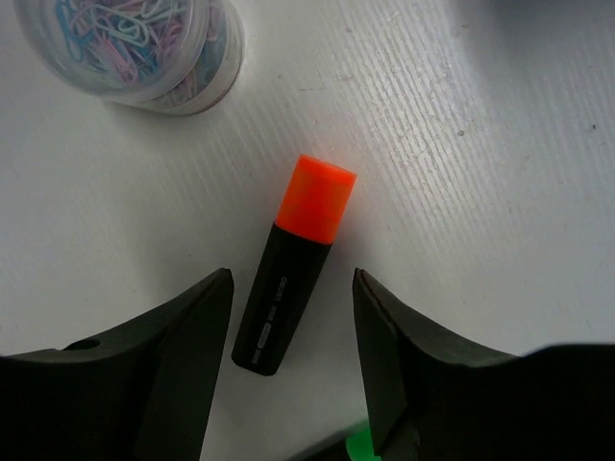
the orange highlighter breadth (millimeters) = 26
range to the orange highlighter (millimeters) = 159
